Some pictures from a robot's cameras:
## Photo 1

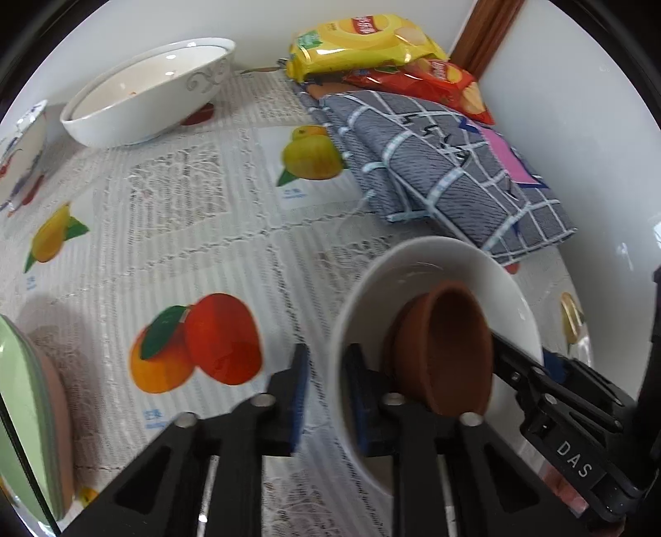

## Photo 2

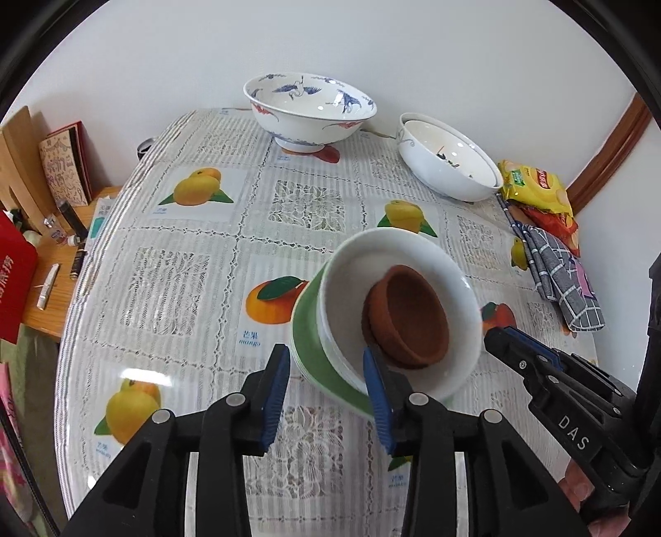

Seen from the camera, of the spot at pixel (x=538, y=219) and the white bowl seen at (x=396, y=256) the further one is the spot at pixel (x=538, y=219).
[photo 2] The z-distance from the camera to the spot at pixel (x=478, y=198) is 12.5 in.
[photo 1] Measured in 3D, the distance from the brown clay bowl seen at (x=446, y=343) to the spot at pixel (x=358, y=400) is 2.8 in.
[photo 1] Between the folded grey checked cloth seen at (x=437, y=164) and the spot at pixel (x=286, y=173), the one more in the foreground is the folded grey checked cloth seen at (x=437, y=164).
